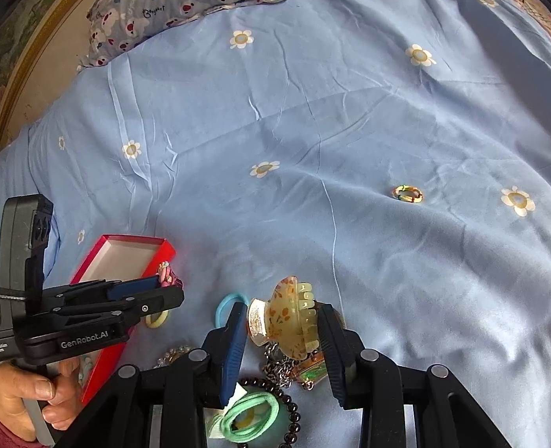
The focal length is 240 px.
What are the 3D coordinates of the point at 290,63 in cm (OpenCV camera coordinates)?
(2.4, -29.0, 36.5)

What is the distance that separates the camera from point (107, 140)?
1.472ft

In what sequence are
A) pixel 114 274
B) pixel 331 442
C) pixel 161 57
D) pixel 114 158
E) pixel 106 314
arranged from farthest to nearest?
pixel 114 158 → pixel 161 57 → pixel 114 274 → pixel 106 314 → pixel 331 442

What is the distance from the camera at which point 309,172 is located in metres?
0.304

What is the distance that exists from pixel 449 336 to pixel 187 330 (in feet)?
0.736

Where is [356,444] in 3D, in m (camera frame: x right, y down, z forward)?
(0.048, 0.128, 0.092)

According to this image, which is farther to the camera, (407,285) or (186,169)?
(186,169)

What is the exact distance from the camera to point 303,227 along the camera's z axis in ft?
0.769

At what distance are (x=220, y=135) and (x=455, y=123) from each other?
15.83 inches

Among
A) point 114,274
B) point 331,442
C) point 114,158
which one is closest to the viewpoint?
point 331,442

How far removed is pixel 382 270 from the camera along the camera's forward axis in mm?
167

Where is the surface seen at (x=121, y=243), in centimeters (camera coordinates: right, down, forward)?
(-27.5, 2.8, 37.0)

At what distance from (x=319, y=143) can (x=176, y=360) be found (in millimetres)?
329

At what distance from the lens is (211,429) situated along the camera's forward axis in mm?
114

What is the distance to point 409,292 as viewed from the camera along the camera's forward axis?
14.6 centimetres

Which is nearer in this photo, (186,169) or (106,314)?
(106,314)

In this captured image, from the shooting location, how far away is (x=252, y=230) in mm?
255

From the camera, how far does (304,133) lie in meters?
0.357

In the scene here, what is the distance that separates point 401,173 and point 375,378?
0.244 metres

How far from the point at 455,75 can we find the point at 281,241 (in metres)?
0.395

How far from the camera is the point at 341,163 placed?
0.295 m

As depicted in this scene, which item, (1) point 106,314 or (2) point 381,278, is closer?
(1) point 106,314

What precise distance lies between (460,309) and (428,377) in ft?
0.332
